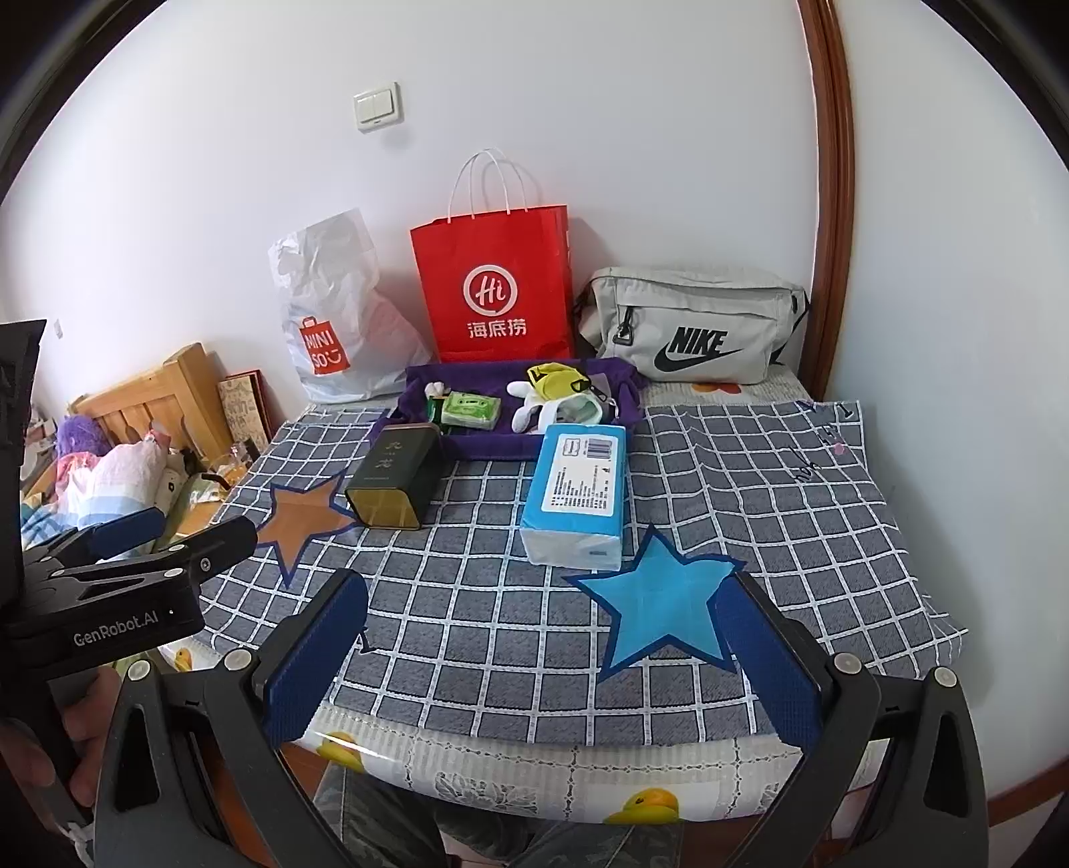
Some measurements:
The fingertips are two hundred twelve millimetres off the tabletop.
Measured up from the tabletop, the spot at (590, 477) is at fifty-five millimetres.
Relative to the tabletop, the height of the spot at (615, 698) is zero millimetres.
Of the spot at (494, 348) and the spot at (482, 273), the spot at (482, 273) is higher.
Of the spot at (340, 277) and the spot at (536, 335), the spot at (340, 277) is higher.
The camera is three hundred twenty-one millimetres above the tabletop.
